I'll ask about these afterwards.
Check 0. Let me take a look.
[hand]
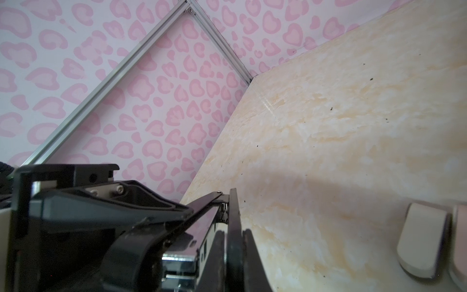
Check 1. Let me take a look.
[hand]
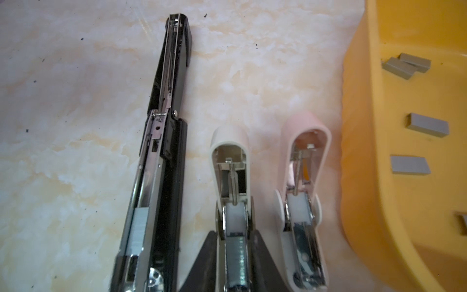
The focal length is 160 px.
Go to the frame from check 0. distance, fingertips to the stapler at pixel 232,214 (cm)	1.3
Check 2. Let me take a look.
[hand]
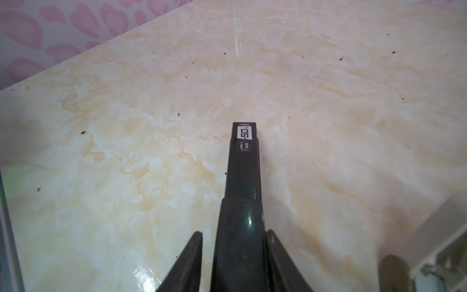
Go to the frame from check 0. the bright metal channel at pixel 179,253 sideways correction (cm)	left 2.5
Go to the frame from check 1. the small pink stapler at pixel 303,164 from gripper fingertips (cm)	5.9
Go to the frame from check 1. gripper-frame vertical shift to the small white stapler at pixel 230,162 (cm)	up 4.2
